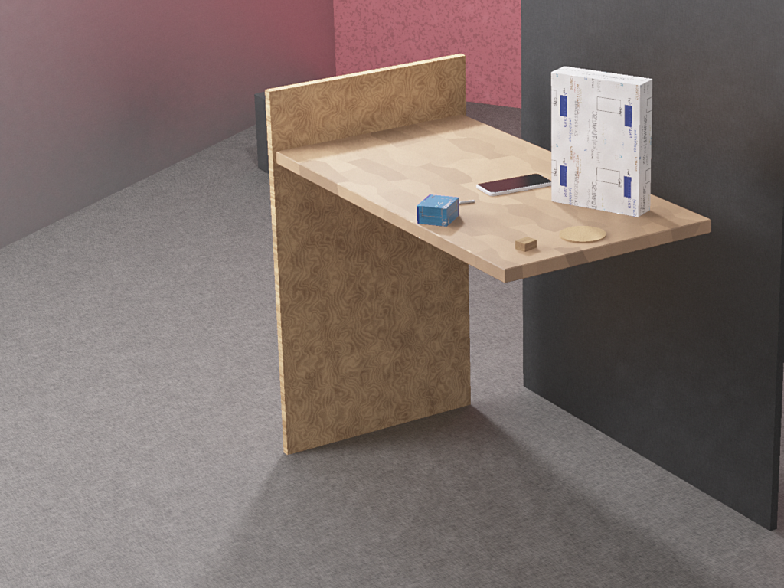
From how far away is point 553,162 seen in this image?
4.55 metres

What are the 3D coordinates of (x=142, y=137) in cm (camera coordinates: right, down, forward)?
(-85.0, -53.4, 729.6)

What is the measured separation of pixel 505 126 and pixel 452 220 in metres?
3.37

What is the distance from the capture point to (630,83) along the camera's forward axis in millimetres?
4382

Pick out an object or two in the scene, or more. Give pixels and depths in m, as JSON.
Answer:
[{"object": "box", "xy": [601, 140], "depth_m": 4.465}]

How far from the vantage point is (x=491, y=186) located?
466.5 centimetres

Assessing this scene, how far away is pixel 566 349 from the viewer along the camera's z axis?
538.5 centimetres

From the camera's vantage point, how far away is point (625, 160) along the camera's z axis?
4.45 metres

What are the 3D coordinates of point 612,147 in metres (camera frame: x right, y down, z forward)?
(0.458, -0.305, 4.455)

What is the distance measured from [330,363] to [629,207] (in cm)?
105.8

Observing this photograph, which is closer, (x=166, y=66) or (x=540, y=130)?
(x=540, y=130)

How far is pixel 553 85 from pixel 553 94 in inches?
0.79

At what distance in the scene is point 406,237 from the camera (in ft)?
17.20

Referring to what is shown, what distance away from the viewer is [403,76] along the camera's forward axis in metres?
5.10

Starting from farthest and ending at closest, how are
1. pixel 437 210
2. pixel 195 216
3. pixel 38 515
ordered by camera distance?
pixel 195 216, pixel 38 515, pixel 437 210

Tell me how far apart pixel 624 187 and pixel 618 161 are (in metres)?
0.06

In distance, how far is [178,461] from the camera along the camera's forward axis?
5.24 metres

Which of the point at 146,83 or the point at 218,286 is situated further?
the point at 146,83
